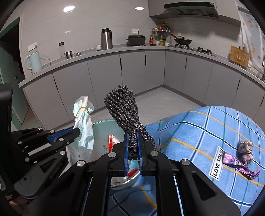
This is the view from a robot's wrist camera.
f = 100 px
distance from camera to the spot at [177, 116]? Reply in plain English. Relative to the camera, the spot at [177, 116] sits at a depth of 35.4cm.
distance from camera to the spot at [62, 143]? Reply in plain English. Relative to the camera, the spot at [62, 143] sits at a depth of 10.9cm.
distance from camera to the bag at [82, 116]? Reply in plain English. Relative to the camera, the bag at [82, 116] sits at a depth of 18.0cm.
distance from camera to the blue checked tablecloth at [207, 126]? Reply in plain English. Relative to the camera, the blue checked tablecloth at [207, 126] sits at a depth of 24.9cm.
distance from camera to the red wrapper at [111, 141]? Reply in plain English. Relative to the camera, the red wrapper at [111, 141] sits at a depth of 35.8cm.
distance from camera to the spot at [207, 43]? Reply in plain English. Relative to the camera, the spot at [207, 43] sits at a depth of 111.8cm.
